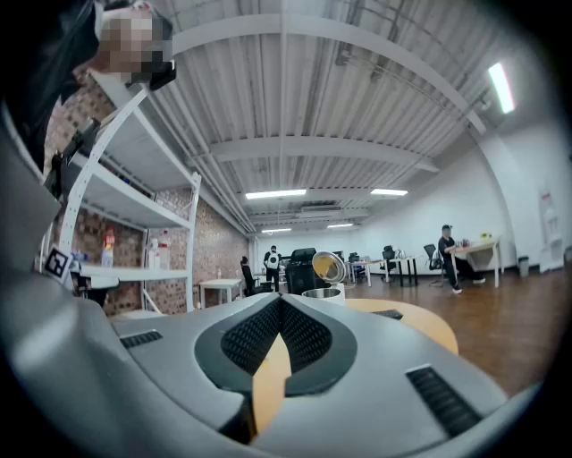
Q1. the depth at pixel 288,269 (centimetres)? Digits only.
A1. 162.2

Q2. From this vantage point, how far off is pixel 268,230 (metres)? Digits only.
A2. 4.854

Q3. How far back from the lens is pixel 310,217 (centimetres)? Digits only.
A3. 472.0

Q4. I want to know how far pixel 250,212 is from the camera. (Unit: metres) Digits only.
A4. 4.613

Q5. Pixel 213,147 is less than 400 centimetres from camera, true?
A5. yep

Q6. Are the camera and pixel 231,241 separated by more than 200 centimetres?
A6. yep

